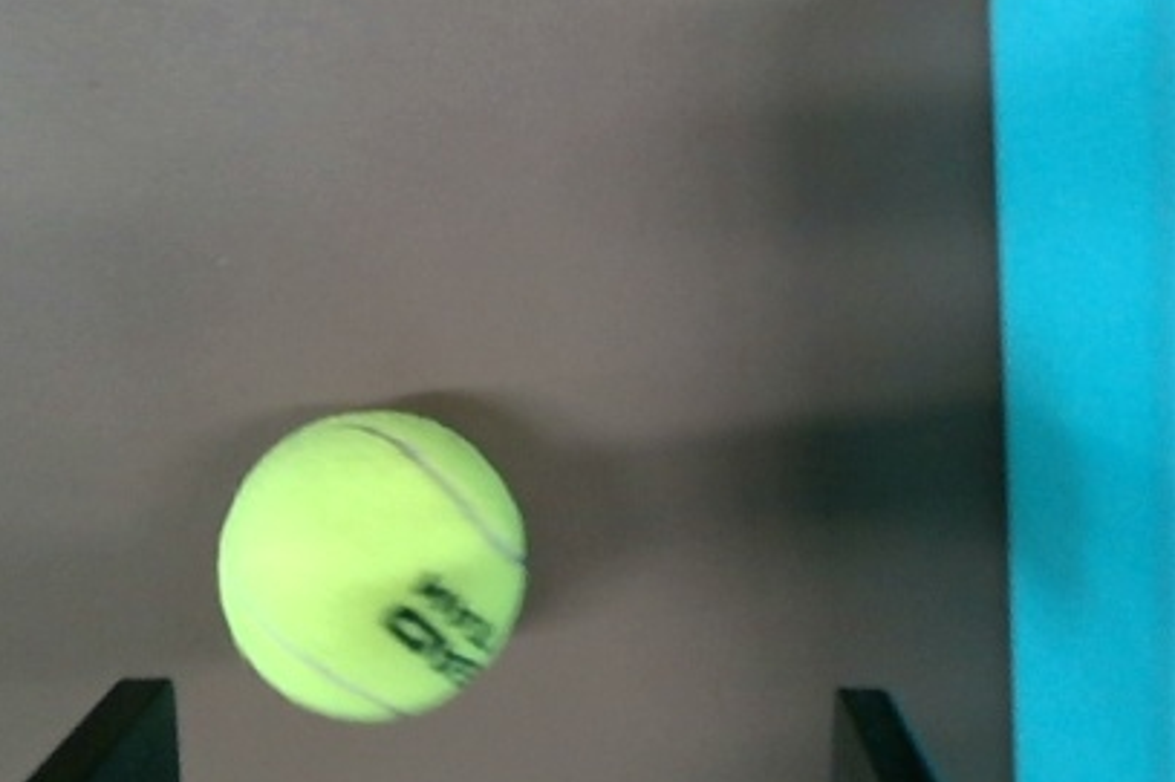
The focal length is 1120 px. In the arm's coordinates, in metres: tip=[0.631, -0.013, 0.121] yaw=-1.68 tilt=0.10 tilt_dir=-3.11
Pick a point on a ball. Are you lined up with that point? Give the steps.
Ball: at (373, 564)
Where the gripper would land: (528, 504)
Error right in the image ≈ -0.029 m
Error up in the image ≈ 0.000 m
Image right, in the arm's axes = (cos(yaw), sin(yaw)) = (cos(-1.68), sin(-1.68)) = (-0.109, -0.994)
Image up, in the arm's axes = (-sin(yaw), cos(yaw)) = (0.994, -0.109)
Move = error right × image right + error up × image up = -0.029 × (-0.109, -0.994) + 0.000 × (0.994, -0.109) = (0.003, 0.029) m
Target = tip + move = (0.631, -0.013) + (0.003, 0.029) = (0.634, 0.016) m
Length of the move = √(0.003² + 0.029²) = 0.029 m
Lined up (within 0.02 m)? 0.029 ≥ 0.02, so no
